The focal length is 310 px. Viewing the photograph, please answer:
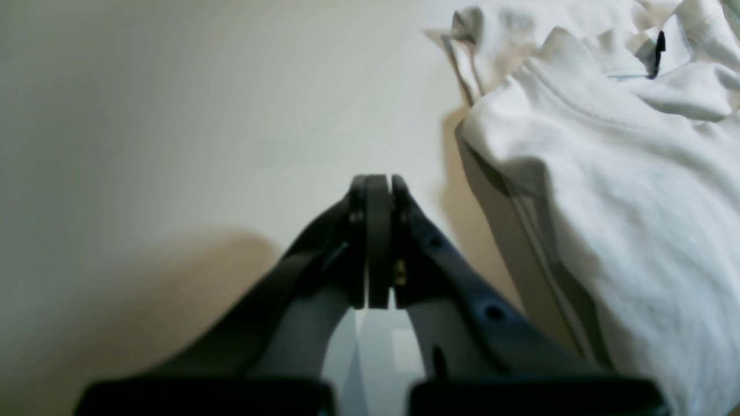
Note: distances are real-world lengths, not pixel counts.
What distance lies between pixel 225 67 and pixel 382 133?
104 millimetres

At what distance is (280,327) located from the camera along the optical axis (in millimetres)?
59

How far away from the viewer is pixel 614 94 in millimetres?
176

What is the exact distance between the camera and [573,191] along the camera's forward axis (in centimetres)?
15.0

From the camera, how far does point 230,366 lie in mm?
50

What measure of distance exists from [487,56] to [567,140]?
0.086 meters

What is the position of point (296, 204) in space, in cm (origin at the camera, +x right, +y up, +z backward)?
(-4.2, 0.3, -16.7)

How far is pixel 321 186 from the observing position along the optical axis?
0.563 feet

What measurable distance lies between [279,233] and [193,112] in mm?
89

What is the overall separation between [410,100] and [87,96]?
7.32 inches

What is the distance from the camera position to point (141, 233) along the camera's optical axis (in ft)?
0.509

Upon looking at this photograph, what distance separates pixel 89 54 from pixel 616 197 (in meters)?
0.302

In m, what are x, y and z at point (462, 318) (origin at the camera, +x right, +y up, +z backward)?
(0.017, -0.021, -0.062)

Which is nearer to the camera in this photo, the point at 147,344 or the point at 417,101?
the point at 147,344

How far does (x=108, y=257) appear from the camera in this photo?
0.150 metres

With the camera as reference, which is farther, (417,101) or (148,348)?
(417,101)

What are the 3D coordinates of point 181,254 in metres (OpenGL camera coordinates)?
(-0.096, -0.021, -0.154)

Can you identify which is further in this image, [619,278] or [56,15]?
[56,15]

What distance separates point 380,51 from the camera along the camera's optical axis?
20.5 centimetres

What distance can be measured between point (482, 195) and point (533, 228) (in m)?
0.033

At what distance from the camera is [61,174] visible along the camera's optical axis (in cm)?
16.1
